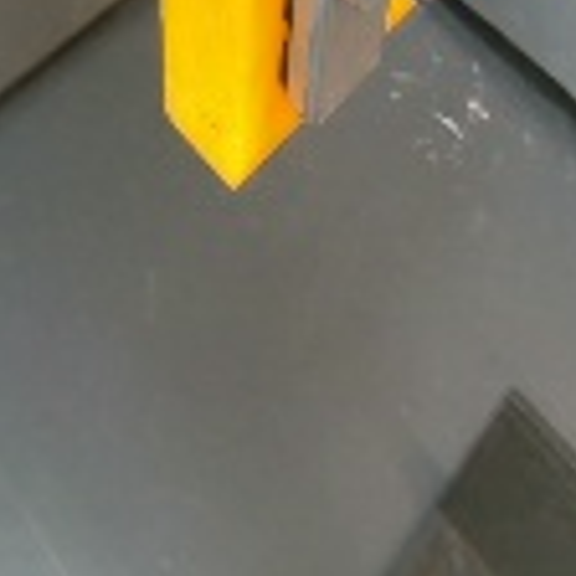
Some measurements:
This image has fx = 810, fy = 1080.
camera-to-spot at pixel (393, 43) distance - 37 centimetres
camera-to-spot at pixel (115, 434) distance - 28 centimetres
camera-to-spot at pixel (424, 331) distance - 31 centimetres
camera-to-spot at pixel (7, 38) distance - 32 centimetres
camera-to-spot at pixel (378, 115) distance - 35 centimetres
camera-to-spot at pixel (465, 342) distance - 31 centimetres
